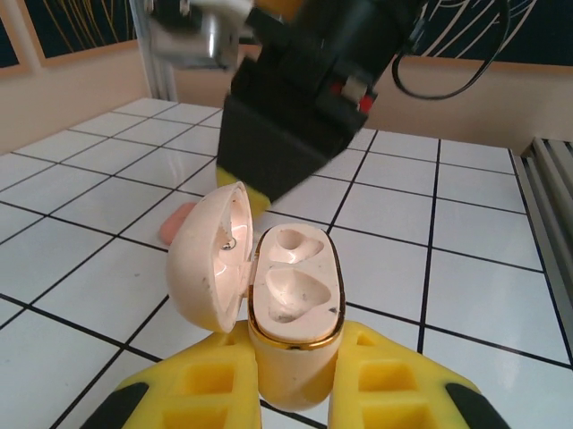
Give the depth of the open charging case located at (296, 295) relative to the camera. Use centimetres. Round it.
8
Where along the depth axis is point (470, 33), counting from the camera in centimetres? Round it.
54
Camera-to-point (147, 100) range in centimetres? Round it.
74
